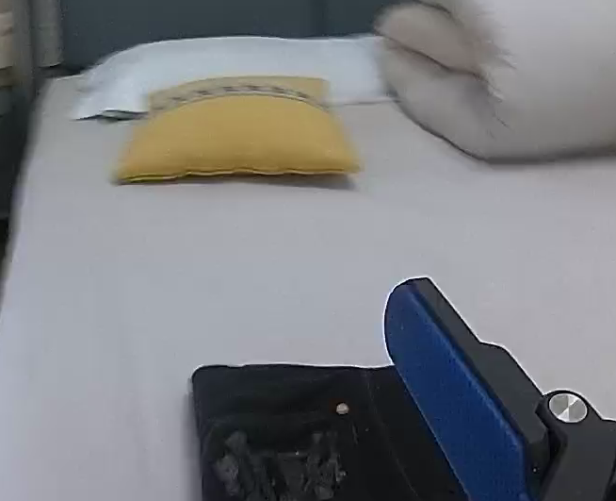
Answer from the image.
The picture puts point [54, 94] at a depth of 147 centimetres.
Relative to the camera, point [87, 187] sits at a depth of 97 centimetres.
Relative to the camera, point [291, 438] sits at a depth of 48 centimetres.
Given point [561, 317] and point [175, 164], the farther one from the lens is point [175, 164].
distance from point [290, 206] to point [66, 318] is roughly 43 centimetres
